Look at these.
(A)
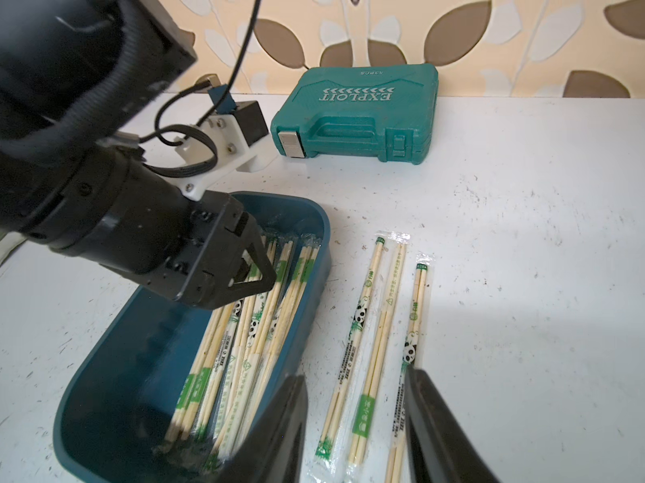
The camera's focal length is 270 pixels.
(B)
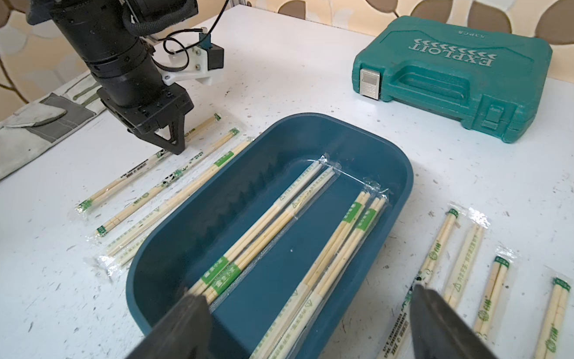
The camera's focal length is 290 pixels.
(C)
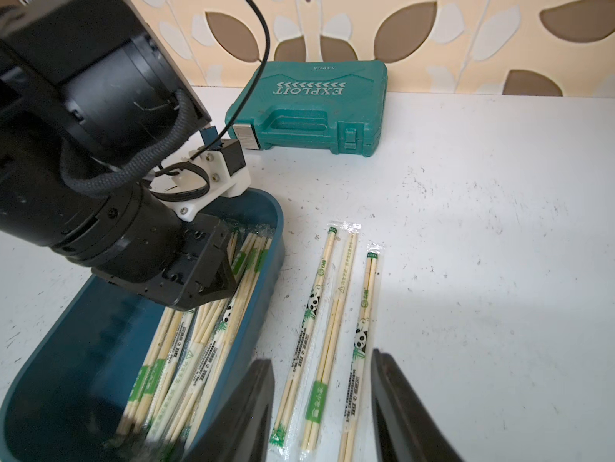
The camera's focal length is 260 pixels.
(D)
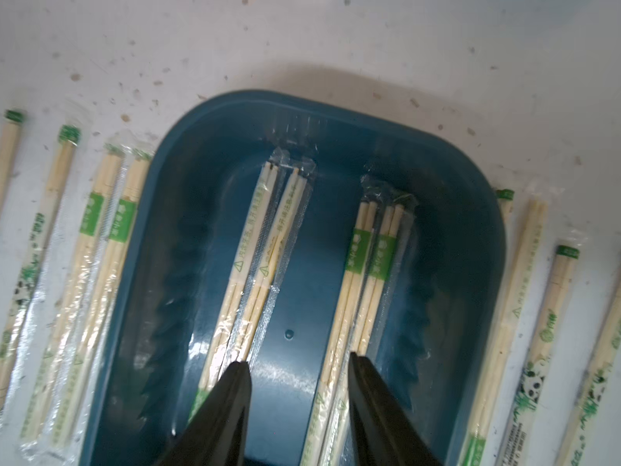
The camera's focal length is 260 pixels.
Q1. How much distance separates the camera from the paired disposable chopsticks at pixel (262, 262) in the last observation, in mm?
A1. 180

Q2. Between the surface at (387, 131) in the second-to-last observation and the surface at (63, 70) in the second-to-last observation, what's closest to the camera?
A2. surface at (63, 70) in the second-to-last observation

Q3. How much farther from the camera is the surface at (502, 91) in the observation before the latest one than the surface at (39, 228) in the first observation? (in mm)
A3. 325

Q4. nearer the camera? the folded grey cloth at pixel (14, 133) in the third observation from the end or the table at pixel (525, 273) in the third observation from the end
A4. table

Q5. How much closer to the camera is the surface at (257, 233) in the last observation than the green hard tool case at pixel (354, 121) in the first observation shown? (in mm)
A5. 225

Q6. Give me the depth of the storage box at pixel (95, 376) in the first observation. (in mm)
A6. 250

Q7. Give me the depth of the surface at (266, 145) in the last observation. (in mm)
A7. 169

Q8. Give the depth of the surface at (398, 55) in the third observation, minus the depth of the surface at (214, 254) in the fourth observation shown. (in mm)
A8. 299

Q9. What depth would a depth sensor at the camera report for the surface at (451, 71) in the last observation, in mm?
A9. 191

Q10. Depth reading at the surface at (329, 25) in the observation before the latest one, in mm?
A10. 476

